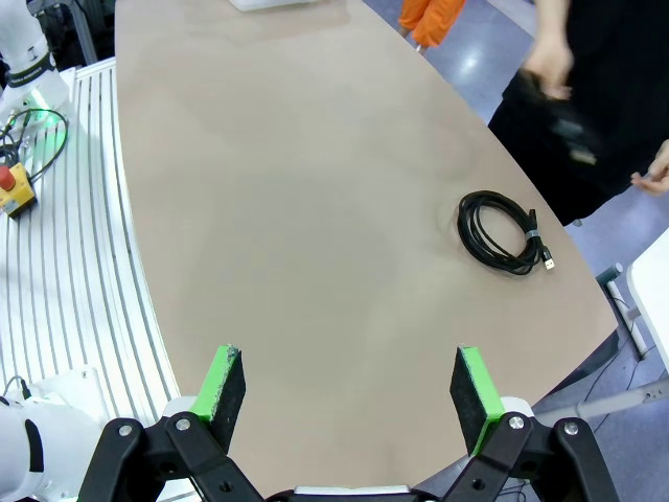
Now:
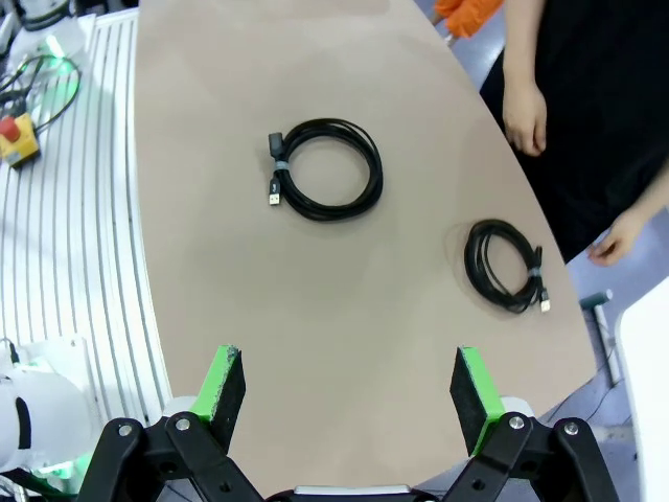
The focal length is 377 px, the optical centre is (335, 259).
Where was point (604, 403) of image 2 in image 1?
[636, 375]
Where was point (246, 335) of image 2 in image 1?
[250, 332]
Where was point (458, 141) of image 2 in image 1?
[434, 126]
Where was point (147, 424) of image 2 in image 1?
hidden
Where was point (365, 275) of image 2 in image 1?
[362, 260]
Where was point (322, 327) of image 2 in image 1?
[326, 315]
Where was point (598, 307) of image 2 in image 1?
[611, 283]
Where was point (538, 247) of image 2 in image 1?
[531, 210]
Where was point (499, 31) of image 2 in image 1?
[465, 35]
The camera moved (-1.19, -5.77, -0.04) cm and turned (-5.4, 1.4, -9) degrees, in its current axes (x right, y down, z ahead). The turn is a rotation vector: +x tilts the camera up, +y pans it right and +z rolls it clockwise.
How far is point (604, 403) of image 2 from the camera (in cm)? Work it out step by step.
Same point in image 1: (636, 375)
Lens distortion: too large to triangulate
Depth: about 148.1 cm
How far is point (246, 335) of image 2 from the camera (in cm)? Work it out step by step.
Same point in image 1: (250, 332)
Lens distortion: small
Corrected for the turn = (250, 332) rotated by (5.4, -1.4, 9) degrees = (234, 281)
Parallax in y = 281 - 335 = -54 px
Pixels from centre = 281 - 259 = 22 px
Depth = (focal length * move down - pixels from centre * move ahead) / parallax = (377 * (-5.77) - 22 * (-0.04)) / (-54) = (-2175.29 - (-0.88)) / (-54) = -2174.41 / (-54) = 40.3 cm
